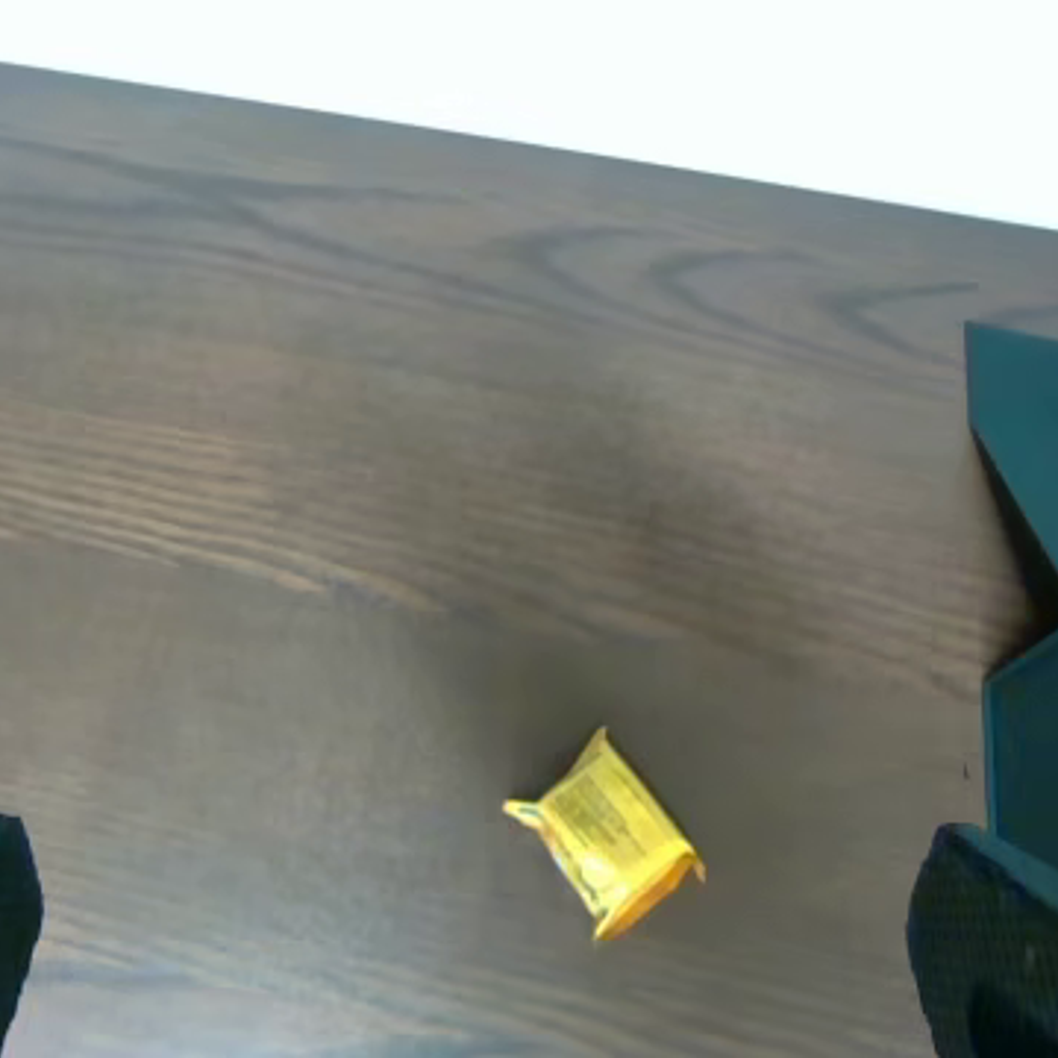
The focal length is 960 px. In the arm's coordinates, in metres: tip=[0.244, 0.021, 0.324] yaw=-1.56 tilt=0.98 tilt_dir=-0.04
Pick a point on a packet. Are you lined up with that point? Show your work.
Packet: at (621, 850)
Where the gripper would land if lowered vertically: (406, 1021)
Offset right in the image ≈ 0.088 m
Offset up in the image ≈ 0.063 m
Image right, in the arm's axes = (cos(yaw), sin(yaw)) = (cos(-1.56), sin(-1.56)) = (0.011, -1.000)
Image up, in the arm's axes = (-sin(yaw), cos(yaw)) = (1.000, 0.011)
Move = offset right * image right + offset up * image up = 0.088 * (0.011, -1.000) + 0.063 * (1.000, 0.011) = (0.064, -0.087) m
Target = tip + move = (0.244, 0.021) + (0.064, -0.087) = (0.308, -0.066) m
Length of the move = sqrt(0.064^2 + (-0.087)^2) = 0.108 m
Lined up (within 0.02 m)? 0.108 >= 0.02, so no
